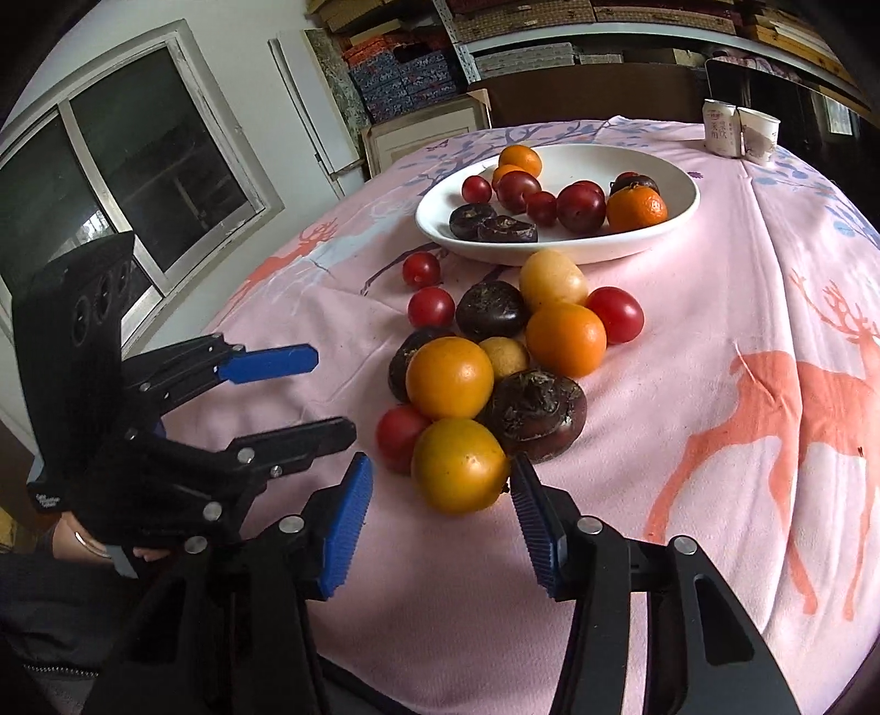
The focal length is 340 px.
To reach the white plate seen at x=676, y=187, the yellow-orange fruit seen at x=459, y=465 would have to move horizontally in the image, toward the right.
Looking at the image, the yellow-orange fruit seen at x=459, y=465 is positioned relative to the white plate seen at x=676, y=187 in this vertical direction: down.
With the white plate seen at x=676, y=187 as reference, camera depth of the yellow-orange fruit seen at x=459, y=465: closer.
